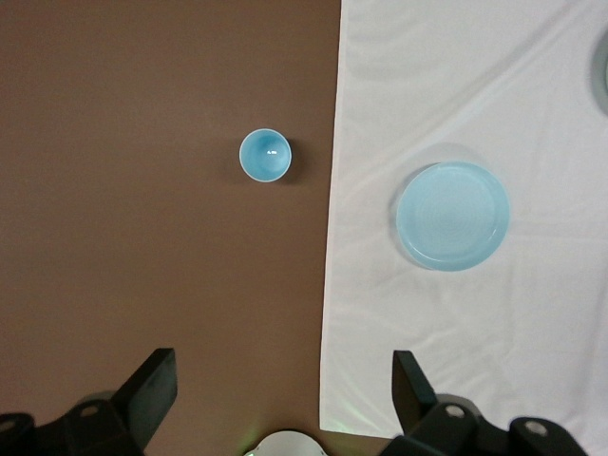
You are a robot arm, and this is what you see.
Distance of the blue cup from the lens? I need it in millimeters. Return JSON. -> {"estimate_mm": 608}
